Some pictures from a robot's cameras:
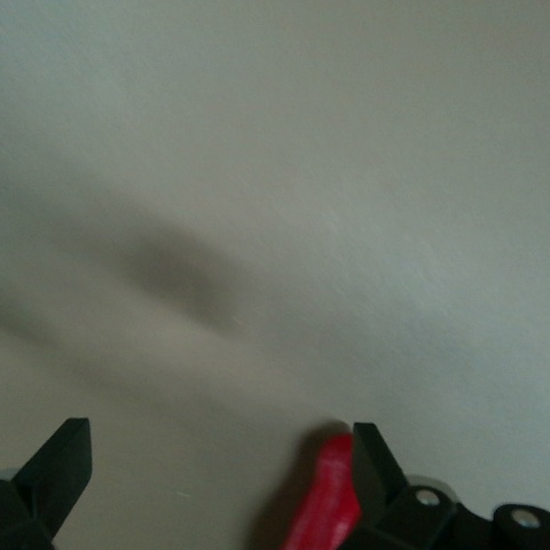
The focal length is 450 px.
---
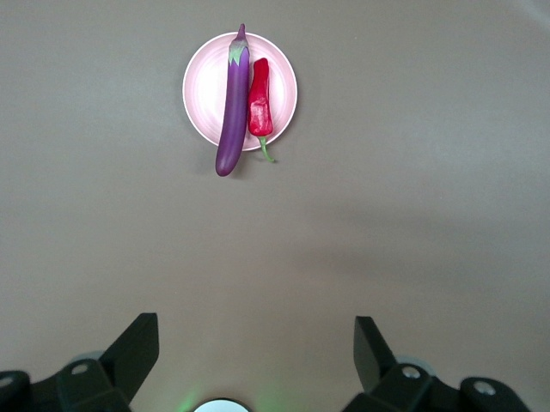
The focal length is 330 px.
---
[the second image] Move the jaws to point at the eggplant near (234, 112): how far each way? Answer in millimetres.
62 to the left, then 187 up
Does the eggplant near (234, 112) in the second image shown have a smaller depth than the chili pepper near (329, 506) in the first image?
no
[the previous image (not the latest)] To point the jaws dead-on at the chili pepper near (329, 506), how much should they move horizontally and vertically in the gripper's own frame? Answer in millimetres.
53 to the right, then 64 down
